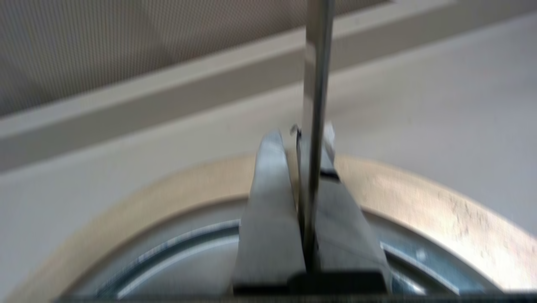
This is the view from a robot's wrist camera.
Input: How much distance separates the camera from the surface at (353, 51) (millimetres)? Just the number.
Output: 159
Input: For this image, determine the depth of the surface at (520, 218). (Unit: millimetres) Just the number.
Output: 112
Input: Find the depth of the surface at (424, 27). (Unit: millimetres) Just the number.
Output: 157
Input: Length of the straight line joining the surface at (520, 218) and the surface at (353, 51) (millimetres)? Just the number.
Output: 114
